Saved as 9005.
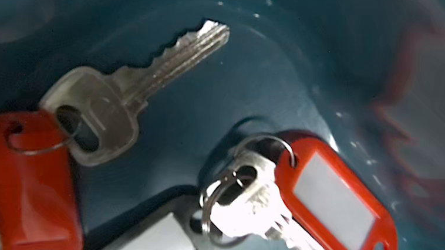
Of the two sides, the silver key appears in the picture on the left.
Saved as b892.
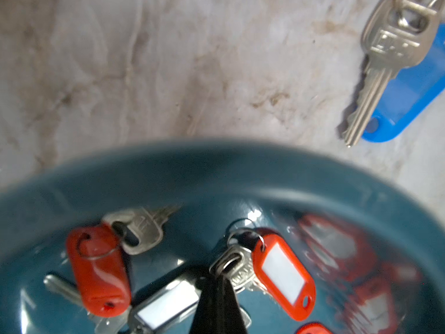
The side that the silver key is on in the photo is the right.
